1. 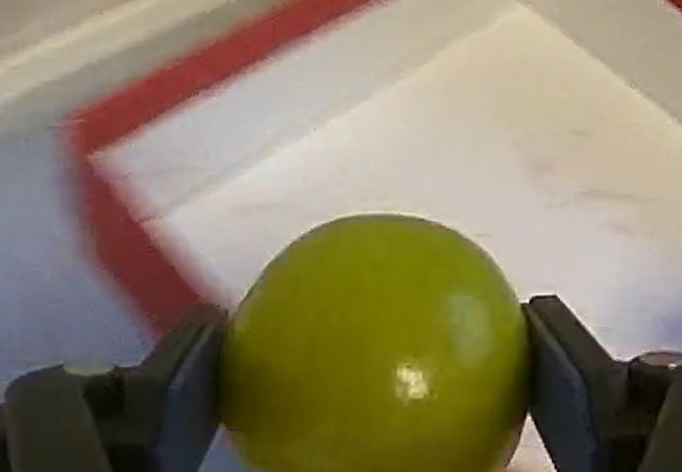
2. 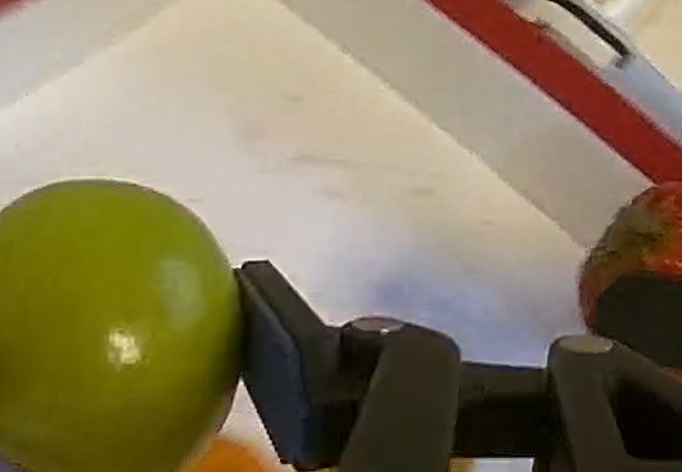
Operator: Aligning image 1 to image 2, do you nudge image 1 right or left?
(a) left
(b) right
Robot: a
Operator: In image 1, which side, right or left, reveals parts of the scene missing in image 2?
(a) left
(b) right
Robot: a
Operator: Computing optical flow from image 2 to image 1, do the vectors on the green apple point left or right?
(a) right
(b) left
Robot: a
